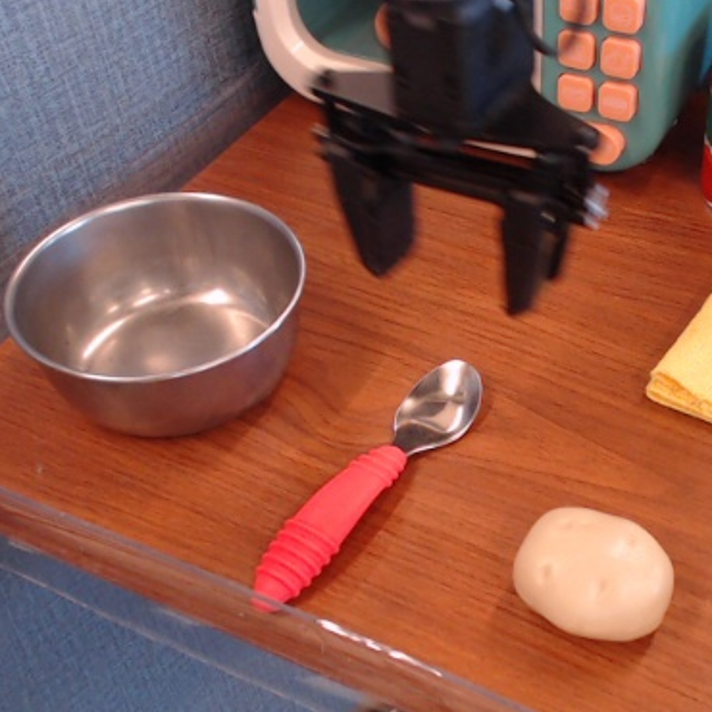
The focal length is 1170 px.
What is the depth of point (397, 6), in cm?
32.9
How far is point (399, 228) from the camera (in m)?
0.404
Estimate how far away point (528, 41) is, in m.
0.359
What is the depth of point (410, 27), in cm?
33.2
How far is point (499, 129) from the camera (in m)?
0.345
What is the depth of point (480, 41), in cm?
33.2
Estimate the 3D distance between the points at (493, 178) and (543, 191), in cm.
2.2
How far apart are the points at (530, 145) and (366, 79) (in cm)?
6.4
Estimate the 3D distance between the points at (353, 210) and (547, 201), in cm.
7.5
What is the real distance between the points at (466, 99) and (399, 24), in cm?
2.8
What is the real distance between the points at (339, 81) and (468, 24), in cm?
6.2
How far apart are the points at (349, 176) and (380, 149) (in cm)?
1.3
